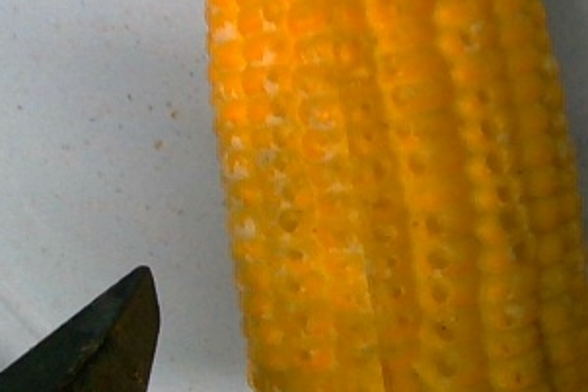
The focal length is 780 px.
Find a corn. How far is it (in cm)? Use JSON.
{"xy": [398, 153], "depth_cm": 8.9}
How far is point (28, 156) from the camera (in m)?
0.142
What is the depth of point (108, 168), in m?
0.141
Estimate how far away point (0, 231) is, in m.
0.143
